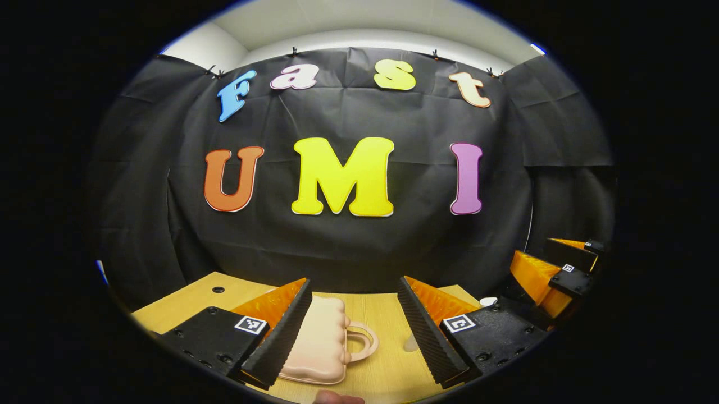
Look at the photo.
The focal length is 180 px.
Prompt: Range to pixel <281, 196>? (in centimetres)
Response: approx. 51.1 centimetres

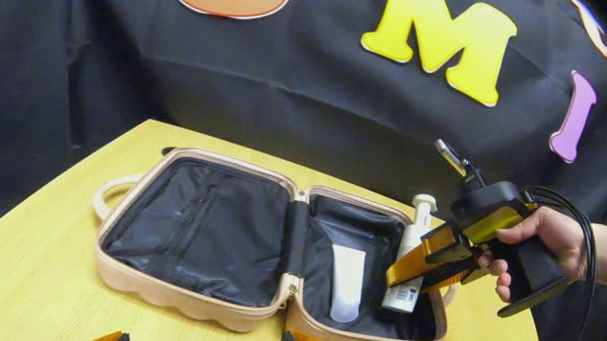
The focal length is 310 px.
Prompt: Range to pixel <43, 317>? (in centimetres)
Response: approx. 17.6 centimetres

